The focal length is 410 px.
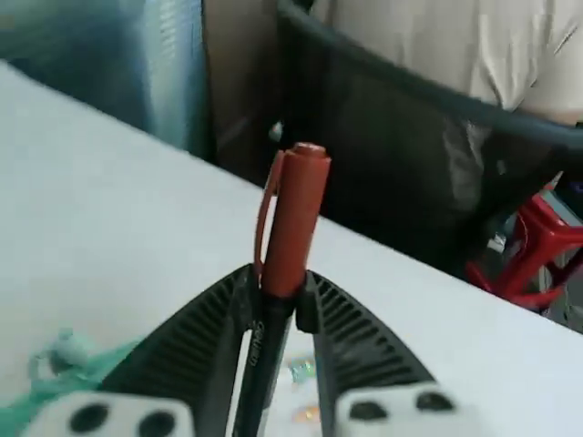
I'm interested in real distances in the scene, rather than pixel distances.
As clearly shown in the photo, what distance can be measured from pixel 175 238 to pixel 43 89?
1.100 ft

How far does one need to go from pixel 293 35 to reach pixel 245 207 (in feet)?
0.870

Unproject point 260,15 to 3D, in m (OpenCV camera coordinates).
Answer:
(-0.118, -0.598, 1.209)

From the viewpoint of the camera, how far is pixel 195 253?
0.483m

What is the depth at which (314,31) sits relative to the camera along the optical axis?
549 millimetres

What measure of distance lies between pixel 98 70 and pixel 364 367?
0.972 meters

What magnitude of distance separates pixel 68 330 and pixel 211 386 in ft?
1.267

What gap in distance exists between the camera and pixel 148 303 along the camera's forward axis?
0.436 meters

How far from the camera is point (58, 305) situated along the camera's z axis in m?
0.418

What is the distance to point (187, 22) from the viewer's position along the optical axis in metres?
1.040

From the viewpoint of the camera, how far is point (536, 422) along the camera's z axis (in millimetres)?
424

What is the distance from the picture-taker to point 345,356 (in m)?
0.097

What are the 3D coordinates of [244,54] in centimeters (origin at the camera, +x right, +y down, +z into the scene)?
(-16.5, -48.8, 121.9)

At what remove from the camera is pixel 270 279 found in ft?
0.459

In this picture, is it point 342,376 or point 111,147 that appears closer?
point 342,376

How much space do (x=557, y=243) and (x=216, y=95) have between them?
100.3 cm

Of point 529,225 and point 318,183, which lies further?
point 529,225

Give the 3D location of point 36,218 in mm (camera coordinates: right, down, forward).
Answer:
(-304, -1, 476)

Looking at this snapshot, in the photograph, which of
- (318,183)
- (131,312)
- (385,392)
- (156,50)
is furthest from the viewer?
(156,50)

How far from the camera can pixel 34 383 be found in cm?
36.8

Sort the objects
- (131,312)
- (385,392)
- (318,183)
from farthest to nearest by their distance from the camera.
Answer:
1. (131,312)
2. (318,183)
3. (385,392)

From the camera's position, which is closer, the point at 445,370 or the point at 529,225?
the point at 445,370

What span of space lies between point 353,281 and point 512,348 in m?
0.196
